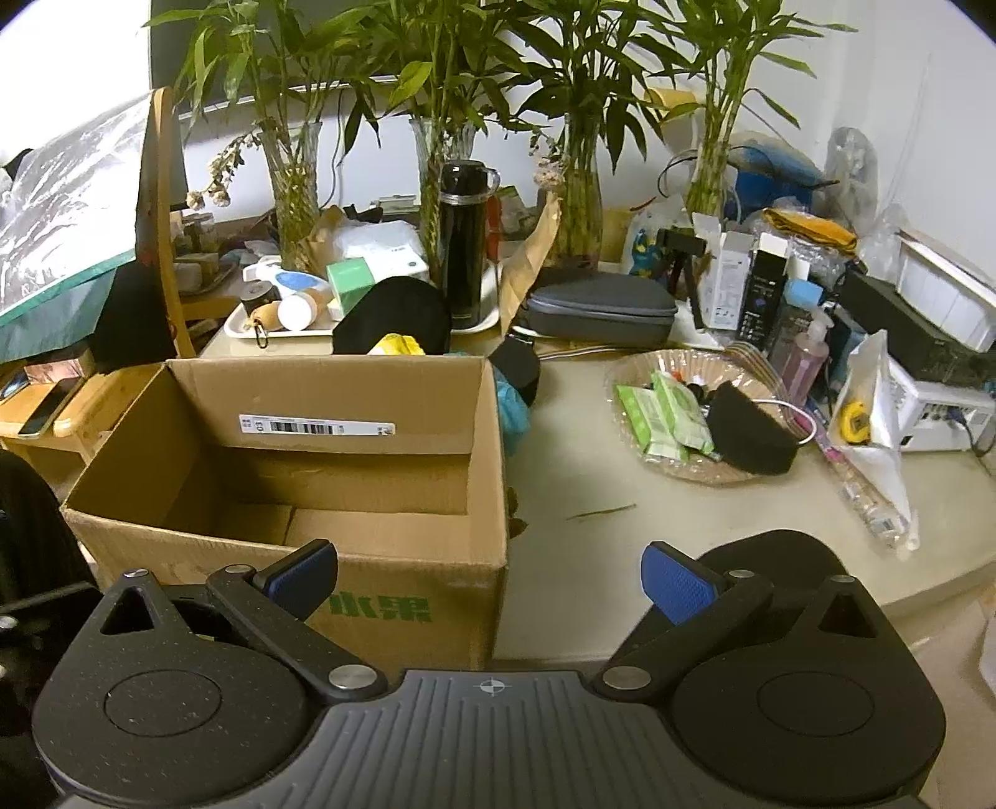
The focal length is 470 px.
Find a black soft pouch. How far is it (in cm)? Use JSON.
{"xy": [393, 315], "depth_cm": 50.6}
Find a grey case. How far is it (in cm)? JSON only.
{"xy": [598, 308], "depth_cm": 58.9}
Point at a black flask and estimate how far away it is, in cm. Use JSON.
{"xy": [464, 249], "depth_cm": 59.9}
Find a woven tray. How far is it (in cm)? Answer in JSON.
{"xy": [629, 380], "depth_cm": 57.1}
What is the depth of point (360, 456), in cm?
36.4
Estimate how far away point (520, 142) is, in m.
1.041
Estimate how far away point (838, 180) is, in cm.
88.5
